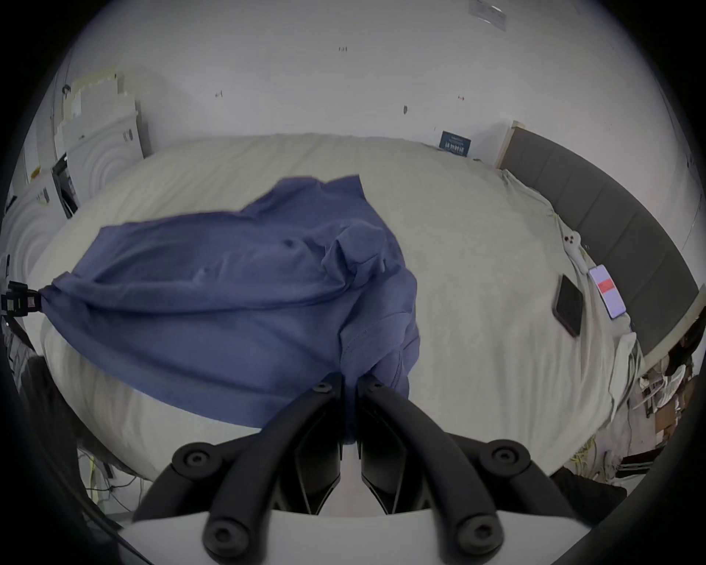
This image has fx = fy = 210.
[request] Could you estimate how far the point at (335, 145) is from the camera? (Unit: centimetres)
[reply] The camera is separated from the point at (335, 145) by 62.4 cm.
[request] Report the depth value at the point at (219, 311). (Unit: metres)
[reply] Looking through the camera, the point at (219, 311) is about 0.178 m away.
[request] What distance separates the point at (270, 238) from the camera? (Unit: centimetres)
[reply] In this image, the depth of the point at (270, 238) is roughly 23.6 cm.
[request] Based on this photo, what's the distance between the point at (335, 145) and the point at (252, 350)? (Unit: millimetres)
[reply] The segment joining the point at (335, 145) and the point at (252, 350) has a length of 709 mm.
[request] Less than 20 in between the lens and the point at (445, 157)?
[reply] No
